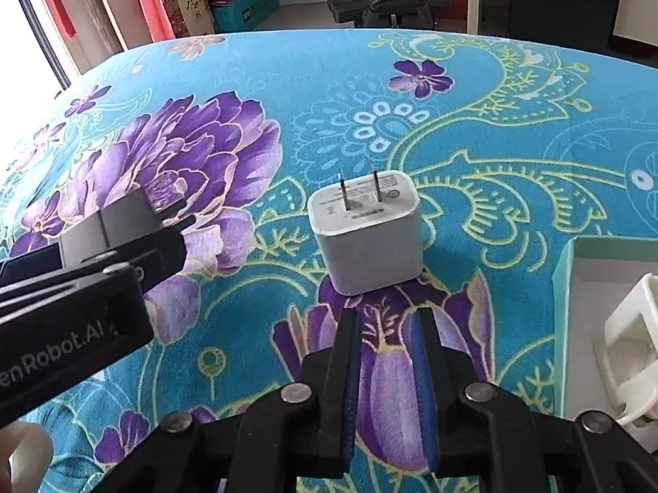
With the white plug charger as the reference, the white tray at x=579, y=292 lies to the right in the picture.
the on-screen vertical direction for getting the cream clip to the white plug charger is up
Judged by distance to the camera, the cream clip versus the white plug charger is closer.
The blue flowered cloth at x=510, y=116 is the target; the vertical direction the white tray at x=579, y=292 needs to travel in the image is up.
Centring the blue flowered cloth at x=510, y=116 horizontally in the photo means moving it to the left.
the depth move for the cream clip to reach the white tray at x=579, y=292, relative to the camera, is farther
